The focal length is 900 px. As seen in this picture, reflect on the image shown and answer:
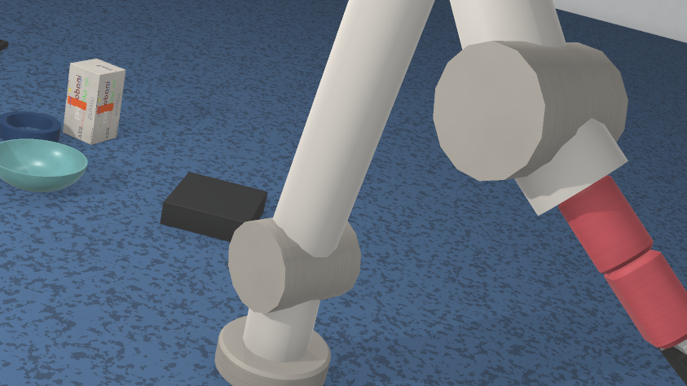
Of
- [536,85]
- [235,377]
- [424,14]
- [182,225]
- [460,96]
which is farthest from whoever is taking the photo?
[182,225]

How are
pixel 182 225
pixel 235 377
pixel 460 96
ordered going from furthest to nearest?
1. pixel 182 225
2. pixel 235 377
3. pixel 460 96

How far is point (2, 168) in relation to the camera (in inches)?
50.13

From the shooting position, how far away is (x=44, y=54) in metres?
1.926

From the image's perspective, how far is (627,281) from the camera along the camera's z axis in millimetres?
622

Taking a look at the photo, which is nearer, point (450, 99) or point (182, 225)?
point (450, 99)

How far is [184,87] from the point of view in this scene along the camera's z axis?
76.10 inches

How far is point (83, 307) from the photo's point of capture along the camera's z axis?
3.511 feet

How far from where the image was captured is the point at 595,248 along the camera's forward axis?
64.5cm

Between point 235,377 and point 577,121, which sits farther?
point 235,377

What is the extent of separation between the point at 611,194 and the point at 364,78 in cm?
28.3

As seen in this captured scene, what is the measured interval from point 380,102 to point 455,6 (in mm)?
180

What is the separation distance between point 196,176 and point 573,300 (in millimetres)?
614

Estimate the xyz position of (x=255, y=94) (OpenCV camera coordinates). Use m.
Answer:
(-0.195, -0.217, 1.997)

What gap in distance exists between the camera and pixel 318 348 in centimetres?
103.5

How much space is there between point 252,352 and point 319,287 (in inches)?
4.54

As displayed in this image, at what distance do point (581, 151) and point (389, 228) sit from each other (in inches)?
34.02

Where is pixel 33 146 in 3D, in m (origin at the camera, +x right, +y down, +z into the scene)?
(-0.476, -0.072, 1.390)

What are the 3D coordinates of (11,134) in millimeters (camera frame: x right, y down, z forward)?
(-535, -94, 1459)

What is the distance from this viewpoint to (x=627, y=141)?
234.1 centimetres

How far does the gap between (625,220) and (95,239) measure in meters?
0.801

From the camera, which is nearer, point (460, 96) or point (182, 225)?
point (460, 96)

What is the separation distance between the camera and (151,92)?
1.854m
